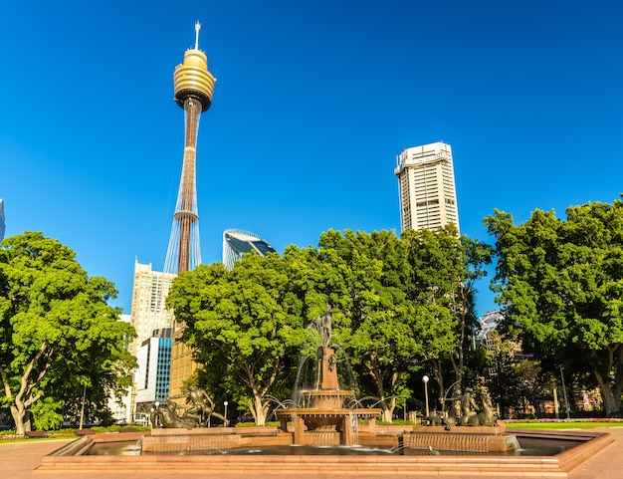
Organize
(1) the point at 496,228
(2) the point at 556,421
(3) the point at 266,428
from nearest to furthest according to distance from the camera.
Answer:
(3) the point at 266,428
(2) the point at 556,421
(1) the point at 496,228

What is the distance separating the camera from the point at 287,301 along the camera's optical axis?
36.7 metres

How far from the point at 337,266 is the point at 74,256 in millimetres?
18005

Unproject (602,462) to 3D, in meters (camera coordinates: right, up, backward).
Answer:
(7.78, -5.96, -14.11)

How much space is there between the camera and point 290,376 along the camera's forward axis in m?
38.0

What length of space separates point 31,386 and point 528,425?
29.6 m

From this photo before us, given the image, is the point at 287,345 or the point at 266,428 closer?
the point at 266,428

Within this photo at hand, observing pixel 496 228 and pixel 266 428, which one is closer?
pixel 266 428

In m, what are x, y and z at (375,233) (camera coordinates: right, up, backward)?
(4.97, 0.46, -40.84)

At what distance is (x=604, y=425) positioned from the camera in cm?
2902

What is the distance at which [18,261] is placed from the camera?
32469mm

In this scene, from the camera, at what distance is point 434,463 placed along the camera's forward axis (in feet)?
40.8

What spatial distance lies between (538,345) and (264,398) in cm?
1987

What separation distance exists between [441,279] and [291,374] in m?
13.1

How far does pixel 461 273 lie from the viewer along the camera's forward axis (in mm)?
39781

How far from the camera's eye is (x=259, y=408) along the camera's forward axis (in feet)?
118

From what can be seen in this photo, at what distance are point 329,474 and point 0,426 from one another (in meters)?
55.6

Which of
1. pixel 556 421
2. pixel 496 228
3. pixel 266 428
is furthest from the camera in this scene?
pixel 496 228

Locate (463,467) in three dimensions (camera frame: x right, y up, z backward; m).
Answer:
(3.53, -5.30, -12.28)

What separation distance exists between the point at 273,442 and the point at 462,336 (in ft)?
70.7

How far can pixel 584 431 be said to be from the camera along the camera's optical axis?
845 inches

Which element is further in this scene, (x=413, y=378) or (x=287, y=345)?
(x=413, y=378)

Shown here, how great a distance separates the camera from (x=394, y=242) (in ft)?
132
